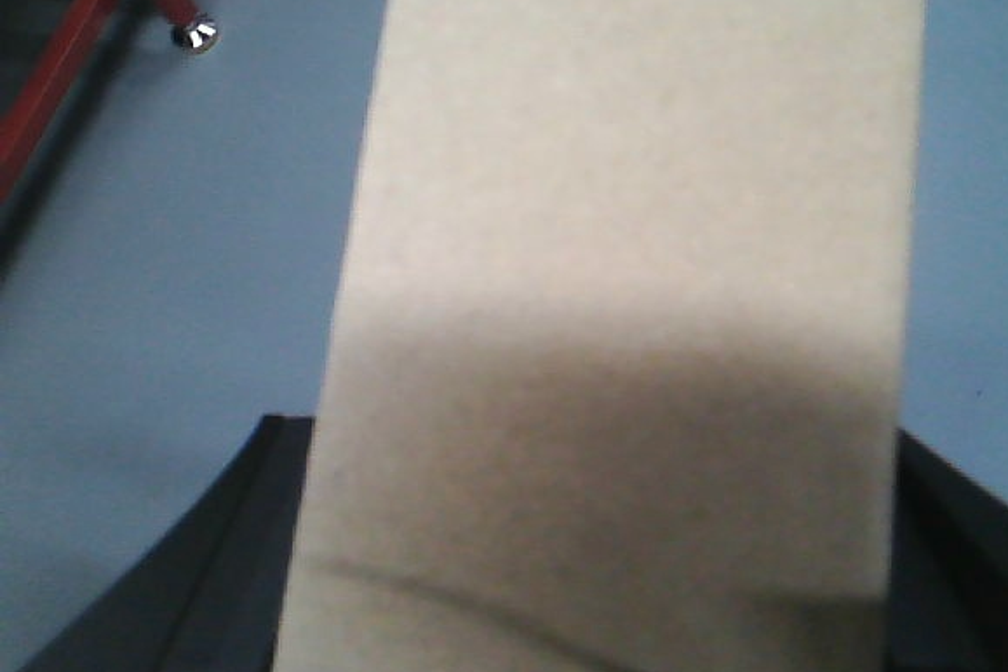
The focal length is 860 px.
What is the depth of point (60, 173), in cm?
110.4
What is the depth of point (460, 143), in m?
0.091
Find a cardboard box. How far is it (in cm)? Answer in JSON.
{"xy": [645, 194], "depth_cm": 8.9}
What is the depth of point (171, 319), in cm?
103.9
